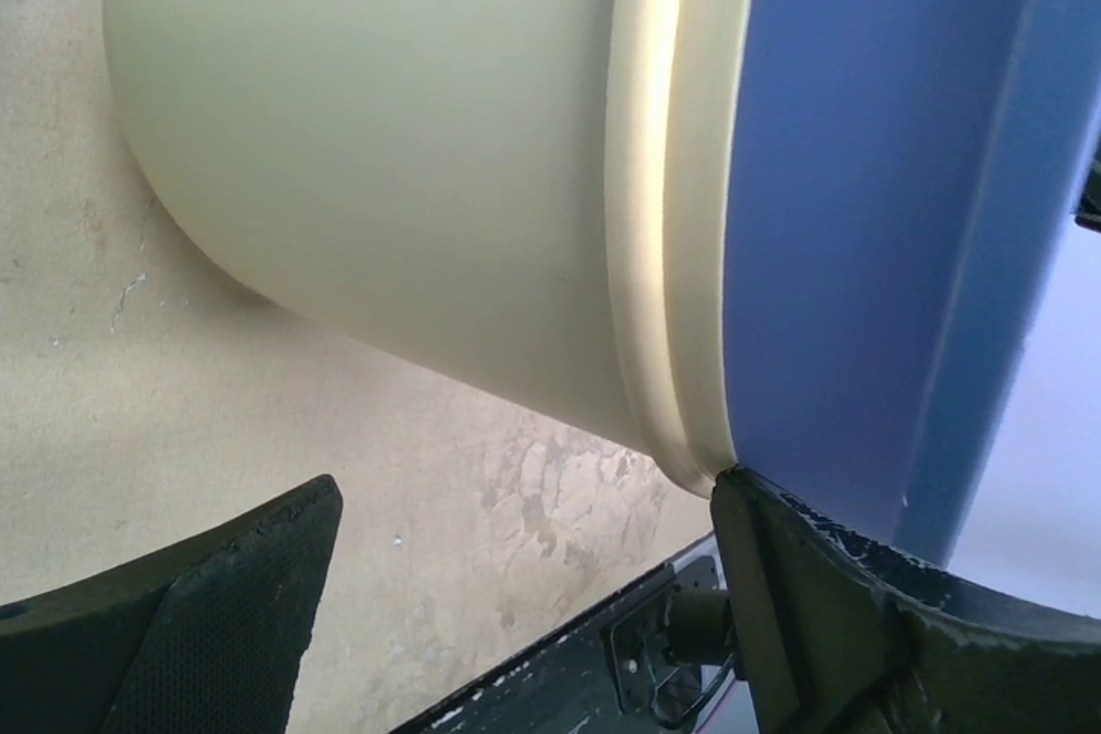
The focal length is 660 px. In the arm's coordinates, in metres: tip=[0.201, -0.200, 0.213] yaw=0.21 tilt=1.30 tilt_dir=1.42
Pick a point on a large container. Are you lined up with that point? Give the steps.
Large container: at (676, 213)
Going straight down, the gripper lands at: (536, 484)
Offset right in the image ≈ -0.028 m, ignoring height (the point only appears right of the landing spot because of the viewpoint)
Offset up in the image ≈ 0.037 m
Image right, in the arm's axes = (cos(yaw), sin(yaw)) = (cos(0.21), sin(0.21)) = (0.978, 0.208)
Image up, in the arm's axes = (-sin(yaw), cos(yaw)) = (-0.208, 0.978)
Move = offset right × image right + offset up × image up = -0.028 × (0.978, 0.208) + 0.037 × (-0.208, 0.978) = (-0.035, 0.030) m
Goal = tip + move = (0.201, -0.200) + (-0.035, 0.030) = (0.166, -0.170) m
Length of the move = √((-0.035)² + 0.030²) = 0.046 m
Lined up (within 0.02 m)? 0.046 ≥ 0.02, so no
